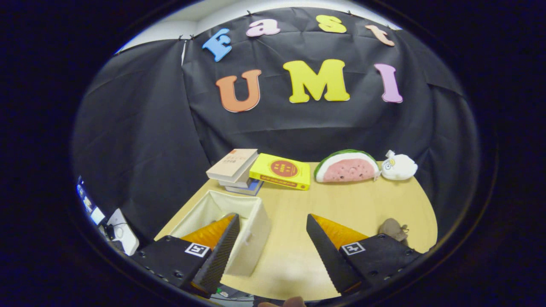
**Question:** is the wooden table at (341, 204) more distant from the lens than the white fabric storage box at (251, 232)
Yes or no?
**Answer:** yes

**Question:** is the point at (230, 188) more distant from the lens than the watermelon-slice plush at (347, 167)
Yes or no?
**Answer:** yes

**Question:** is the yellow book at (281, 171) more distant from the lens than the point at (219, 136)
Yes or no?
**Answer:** no

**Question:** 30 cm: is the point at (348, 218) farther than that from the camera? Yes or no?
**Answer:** yes

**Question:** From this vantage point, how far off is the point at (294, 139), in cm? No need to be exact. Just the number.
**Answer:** 86

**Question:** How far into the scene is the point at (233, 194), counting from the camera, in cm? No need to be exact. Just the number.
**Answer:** 60

